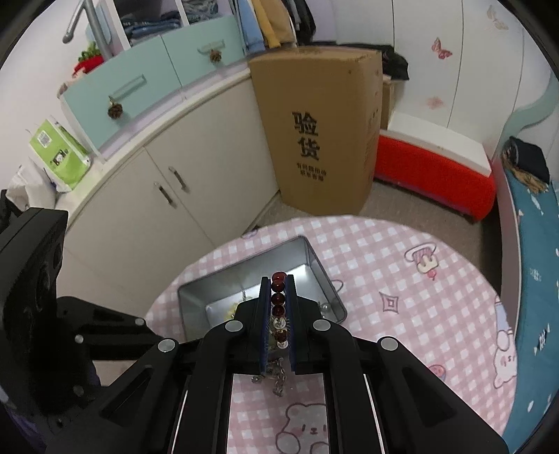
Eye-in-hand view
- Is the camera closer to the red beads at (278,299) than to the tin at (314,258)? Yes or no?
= Yes.
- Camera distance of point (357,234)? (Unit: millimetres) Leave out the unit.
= 276
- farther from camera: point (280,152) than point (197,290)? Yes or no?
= Yes.
